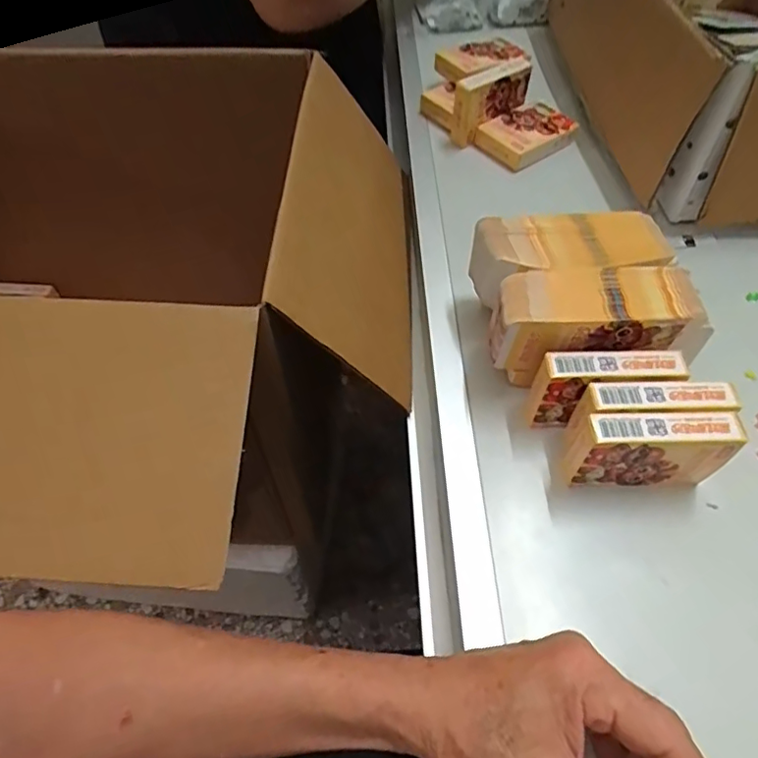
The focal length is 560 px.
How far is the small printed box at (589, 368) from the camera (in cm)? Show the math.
Opposite edges: (533, 381), (689, 378)
Actual size ≈ 10.7 cm
Apparent size = √((689 - 533)² + (381 - 378)²) = 156 px
Depth = focal length · actual size / apparent size = 560 · 10.7 / 156 = 38.4 cm
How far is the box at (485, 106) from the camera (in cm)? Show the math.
Opposite edges: (450, 128), (531, 66)
Actual size ≈ 10.8 cm
Apparent size = √((531 - 450)² + (128 - 66)²) = 102 px
Depth = focal length · actual size / apparent size = 560 · 10.8 / 102 = 59.3 cm
